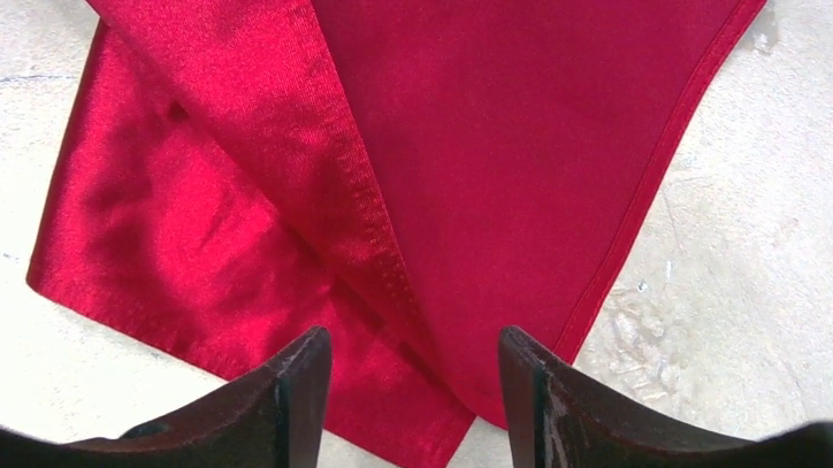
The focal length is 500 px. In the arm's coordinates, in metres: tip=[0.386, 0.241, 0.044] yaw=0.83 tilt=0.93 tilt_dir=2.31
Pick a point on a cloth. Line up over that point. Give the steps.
Cloth: at (242, 229)
Spot straight below the gripper: (407, 330)
Error right in the picture ≈ -0.056 m
Error up in the picture ≈ 0.035 m
Picture right, in the arm's axes = (cos(yaw), sin(yaw)) = (cos(0.83), sin(0.83)) = (0.675, 0.738)
Picture up, in the arm's axes = (-sin(yaw), cos(yaw)) = (-0.738, 0.675)
Move = error right × picture right + error up × picture up = -0.056 × (0.675, 0.738) + 0.035 × (-0.738, 0.675) = (-0.064, -0.018) m
New position = tip + move = (0.386, 0.241) + (-0.064, -0.018) = (0.322, 0.223) m
Length of the move = √((-0.064)² + (-0.018)²) = 0.066 m
Already lined up (within 0.02 m)? 0.066 ≥ 0.02, so no
